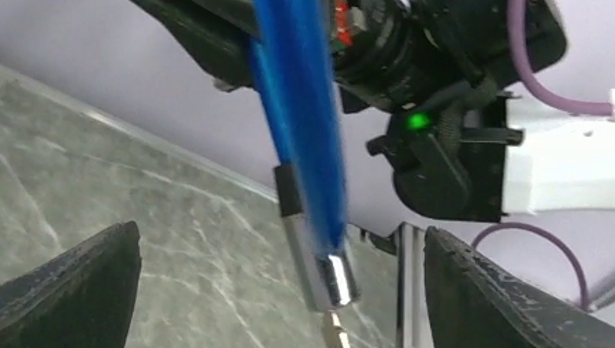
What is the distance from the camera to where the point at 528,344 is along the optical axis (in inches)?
3.15

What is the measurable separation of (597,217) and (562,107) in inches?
18.01

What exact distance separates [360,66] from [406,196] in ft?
0.29

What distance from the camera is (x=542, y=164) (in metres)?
0.34

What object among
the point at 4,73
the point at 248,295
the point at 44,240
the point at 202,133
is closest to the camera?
the point at 44,240

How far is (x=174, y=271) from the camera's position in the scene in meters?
0.58

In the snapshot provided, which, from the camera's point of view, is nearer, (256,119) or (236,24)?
(236,24)

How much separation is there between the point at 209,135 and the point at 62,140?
0.561ft

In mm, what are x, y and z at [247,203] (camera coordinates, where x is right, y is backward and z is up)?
(-67, -683, -33)

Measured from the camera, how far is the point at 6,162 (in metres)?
0.57

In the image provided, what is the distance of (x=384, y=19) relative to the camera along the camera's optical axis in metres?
0.30

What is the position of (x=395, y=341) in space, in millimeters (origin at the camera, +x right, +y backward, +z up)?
(93, -645, -177)

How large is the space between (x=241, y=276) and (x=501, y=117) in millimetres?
339

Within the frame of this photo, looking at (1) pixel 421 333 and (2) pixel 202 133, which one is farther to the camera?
(2) pixel 202 133

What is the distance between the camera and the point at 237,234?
0.65 m

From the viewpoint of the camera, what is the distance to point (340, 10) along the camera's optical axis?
0.819 feet

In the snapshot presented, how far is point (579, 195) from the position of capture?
0.34m

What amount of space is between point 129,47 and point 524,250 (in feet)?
1.80

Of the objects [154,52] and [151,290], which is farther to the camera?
[154,52]

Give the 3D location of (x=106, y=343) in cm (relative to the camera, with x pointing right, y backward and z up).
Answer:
(-4.1, -12.4, -3.4)

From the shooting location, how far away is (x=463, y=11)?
0.30 meters

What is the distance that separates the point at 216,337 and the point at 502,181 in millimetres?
314

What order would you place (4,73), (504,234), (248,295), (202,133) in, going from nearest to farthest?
(248,295) < (4,73) < (202,133) < (504,234)
